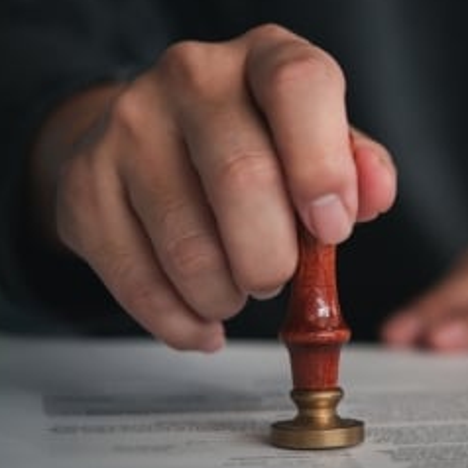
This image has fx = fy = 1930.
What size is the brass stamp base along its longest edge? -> About 2.5 cm
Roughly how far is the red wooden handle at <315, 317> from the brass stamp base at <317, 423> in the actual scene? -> About 3.1 cm
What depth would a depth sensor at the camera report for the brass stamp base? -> About 55.4 cm
